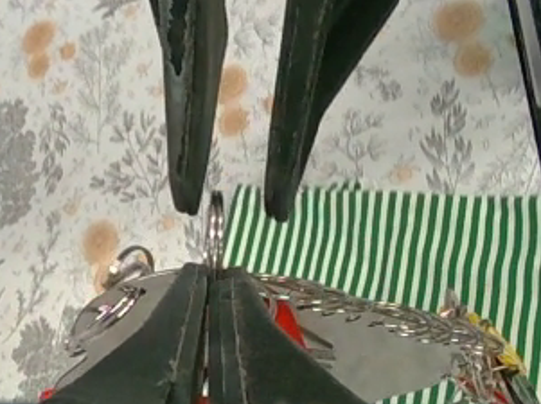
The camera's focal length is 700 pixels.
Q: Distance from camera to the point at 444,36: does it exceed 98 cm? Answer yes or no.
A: no
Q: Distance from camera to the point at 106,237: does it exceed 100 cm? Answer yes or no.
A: no
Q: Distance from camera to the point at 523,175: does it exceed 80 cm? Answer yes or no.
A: no
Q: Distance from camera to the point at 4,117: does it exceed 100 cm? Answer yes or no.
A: no
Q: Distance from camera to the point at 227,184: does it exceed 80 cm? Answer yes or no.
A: no
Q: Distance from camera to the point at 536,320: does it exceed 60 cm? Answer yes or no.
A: no
